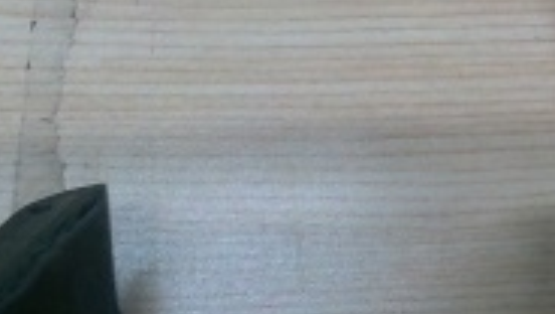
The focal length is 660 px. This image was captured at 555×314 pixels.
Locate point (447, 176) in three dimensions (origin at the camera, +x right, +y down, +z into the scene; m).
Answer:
(0.029, 0.003, 0.112)

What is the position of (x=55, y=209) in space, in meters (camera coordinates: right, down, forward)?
(-0.027, 0.007, 0.082)

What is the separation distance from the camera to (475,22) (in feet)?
0.426

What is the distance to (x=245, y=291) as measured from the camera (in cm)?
10.2

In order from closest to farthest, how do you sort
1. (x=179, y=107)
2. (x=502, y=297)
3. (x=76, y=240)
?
(x=76, y=240) < (x=502, y=297) < (x=179, y=107)

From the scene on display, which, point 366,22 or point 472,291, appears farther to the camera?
point 366,22

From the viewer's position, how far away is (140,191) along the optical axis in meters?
0.112

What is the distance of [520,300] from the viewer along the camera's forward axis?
0.328 ft

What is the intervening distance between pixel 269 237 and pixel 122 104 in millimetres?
38

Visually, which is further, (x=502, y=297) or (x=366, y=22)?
(x=366, y=22)

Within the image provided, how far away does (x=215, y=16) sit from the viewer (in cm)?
13.2

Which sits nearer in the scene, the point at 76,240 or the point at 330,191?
the point at 76,240

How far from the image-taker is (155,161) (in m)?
0.115

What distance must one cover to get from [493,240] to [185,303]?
0.051 meters

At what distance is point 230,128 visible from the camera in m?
0.118

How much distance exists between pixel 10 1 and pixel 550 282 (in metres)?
0.114

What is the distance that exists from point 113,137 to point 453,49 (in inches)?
2.59

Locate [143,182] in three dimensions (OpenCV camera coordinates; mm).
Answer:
(-23, 5, 113)

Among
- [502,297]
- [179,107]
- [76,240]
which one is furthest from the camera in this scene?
[179,107]

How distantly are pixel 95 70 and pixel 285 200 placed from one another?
4.5 cm

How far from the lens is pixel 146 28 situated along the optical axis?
0.429 ft

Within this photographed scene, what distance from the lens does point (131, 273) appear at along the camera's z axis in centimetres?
10.4

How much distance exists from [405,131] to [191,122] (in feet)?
0.126
